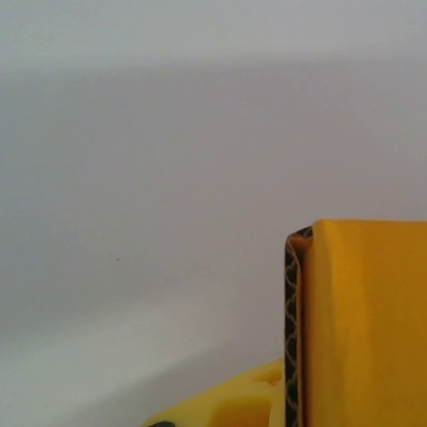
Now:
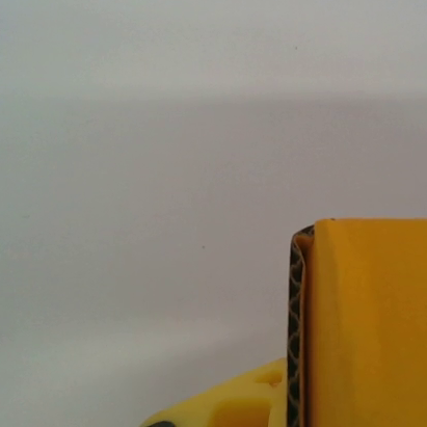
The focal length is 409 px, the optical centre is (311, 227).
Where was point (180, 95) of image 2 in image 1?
[50, 58]
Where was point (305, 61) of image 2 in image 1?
[214, 7]
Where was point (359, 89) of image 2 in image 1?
[282, 40]
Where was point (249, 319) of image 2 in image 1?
[188, 341]
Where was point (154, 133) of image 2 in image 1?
[20, 115]
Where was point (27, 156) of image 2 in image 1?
out of view
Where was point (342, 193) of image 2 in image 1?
[277, 170]
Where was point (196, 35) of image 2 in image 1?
out of view
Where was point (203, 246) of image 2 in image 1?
[114, 260]
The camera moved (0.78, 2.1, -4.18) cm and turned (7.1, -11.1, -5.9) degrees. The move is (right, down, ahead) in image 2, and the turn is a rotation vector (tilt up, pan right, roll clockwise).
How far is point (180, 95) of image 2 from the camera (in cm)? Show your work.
In image 1: (50, 58)
Lens distortion: small
With the camera's turn undone = (50, 58) rotated by (-7.1, 11.1, 5.9) degrees = (172, 108)
Disparity in y = 108 - 95 = 13 px
Pixels from centre = 108 - 227 = -119 px
Depth = (focal length × move down - pixels from centre × move ahead) / disparity = (409 × 2.1 - (-119) × (-4.18)) / 13 = (858.9 - 497.42) / 13 = 361.48 / 13 = 27.8 cm
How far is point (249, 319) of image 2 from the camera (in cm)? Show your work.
In image 1: (188, 341)
Lens distortion: small
With the camera's turn undone = (188, 341) rotated by (-7.1, 11.1, 5.9) degrees = (254, 382)
Disparity in y = 382 - 319 = 63 px
Pixels from centre = 382 - 227 = 155 px
Depth = (focal length × move down - pixels from centre × move ahead) / disparity = (409 × 2.1 - 155 × (-4.18)) / 63 = (858.9 - (-647.9)) / 63 = 1506.8 / 63 = 23.9 cm
